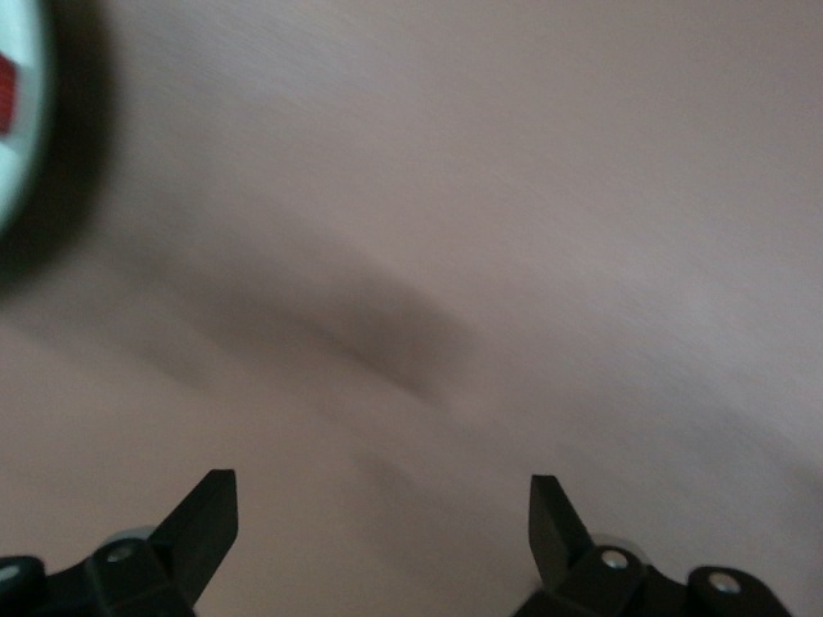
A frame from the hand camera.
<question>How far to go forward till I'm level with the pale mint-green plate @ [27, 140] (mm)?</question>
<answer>17</answer>
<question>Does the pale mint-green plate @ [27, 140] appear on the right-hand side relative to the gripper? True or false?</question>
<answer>False.</answer>
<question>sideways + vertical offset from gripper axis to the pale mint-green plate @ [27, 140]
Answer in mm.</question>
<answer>123 left, 121 up</answer>
